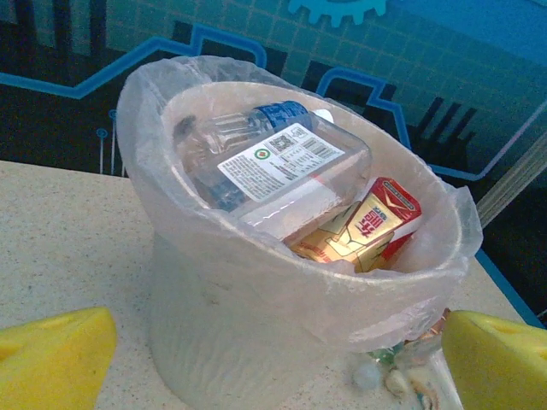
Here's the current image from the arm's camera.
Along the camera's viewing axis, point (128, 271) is 0.477 m out.
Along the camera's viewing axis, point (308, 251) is 0.250 m out.
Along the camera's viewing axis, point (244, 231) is 0.183 m out.
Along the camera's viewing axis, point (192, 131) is 0.293 m out.
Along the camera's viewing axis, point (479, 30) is 0.550 m out.
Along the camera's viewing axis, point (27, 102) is 0.504 m out.
